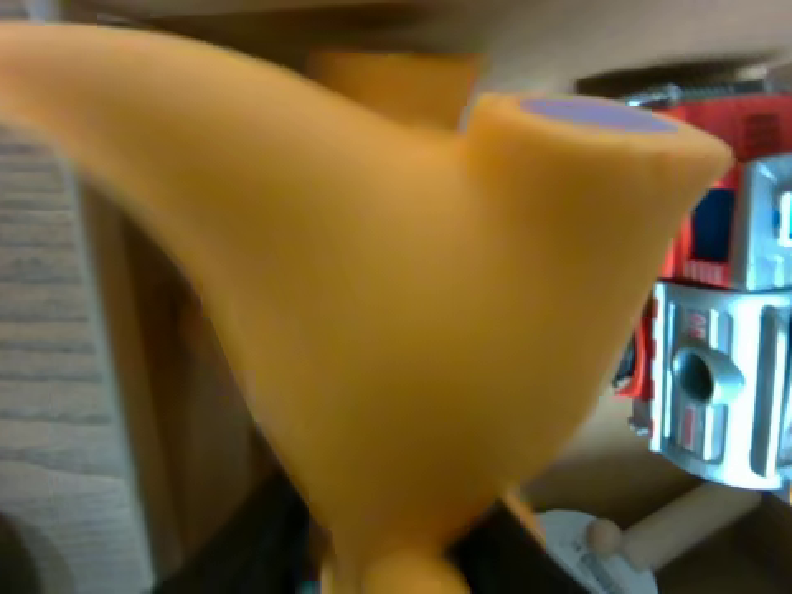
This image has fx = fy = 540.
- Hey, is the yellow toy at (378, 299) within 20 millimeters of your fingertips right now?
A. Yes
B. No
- B
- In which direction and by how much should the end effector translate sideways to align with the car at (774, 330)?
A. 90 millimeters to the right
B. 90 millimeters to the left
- A
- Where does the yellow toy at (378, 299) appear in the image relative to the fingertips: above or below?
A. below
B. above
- B
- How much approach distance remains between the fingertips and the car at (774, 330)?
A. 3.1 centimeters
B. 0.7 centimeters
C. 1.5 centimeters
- A
